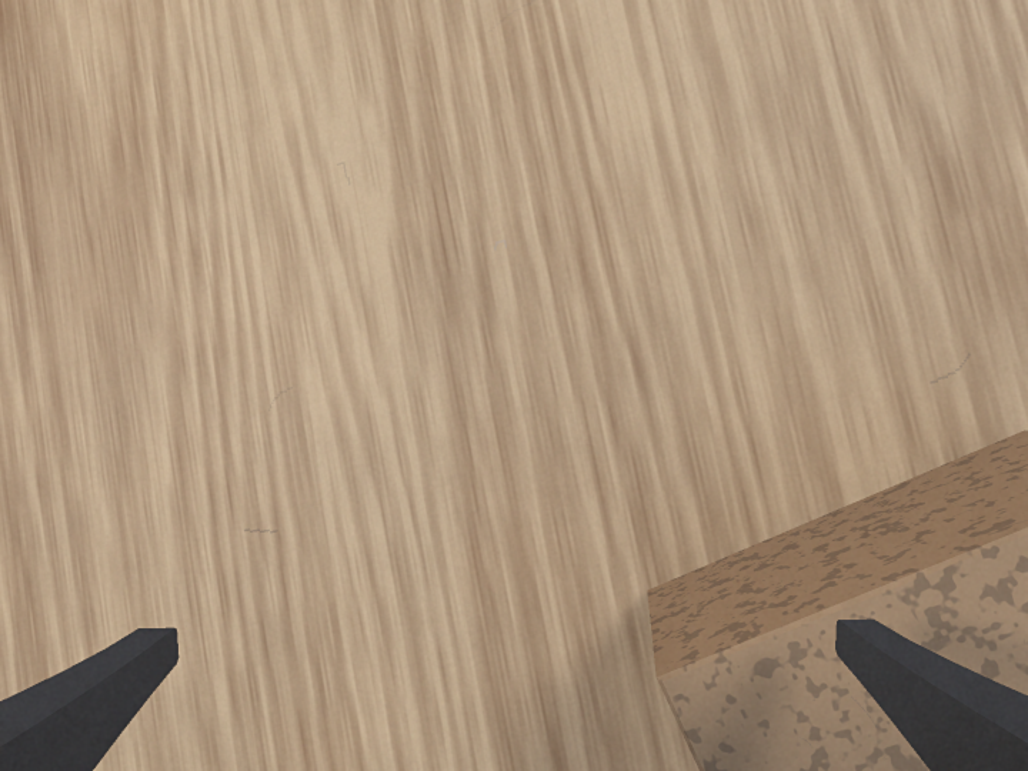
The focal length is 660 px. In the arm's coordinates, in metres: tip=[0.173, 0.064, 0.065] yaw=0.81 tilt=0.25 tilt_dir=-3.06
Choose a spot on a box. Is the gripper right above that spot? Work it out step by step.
Box: at (847, 563)
Where the gripper would land: (565, 539)
Error right in the image ~ 0.061 m
Error up in the image ~ 0.004 m
Image right, in the arm's axes = (cos(yaw), sin(yaw)) = (cos(0.81), sin(0.81)) = (0.689, 0.724)
Image up, in the arm's axes = (-sin(yaw), cos(yaw)) = (-0.724, 0.689)
Move = error right * image right + error up * image up = 0.061 * (0.689, 0.724) + 0.004 * (-0.724, 0.689) = (0.039, 0.047) m
New position = tip + move = (0.173, 0.064) + (0.039, 0.047) = (0.212, 0.111) m
Length of the move = sqrt(0.039**2 + 0.047**2) = 0.061 m
Lined up (within 0.02 m)? 0.061 >= 0.02, so no
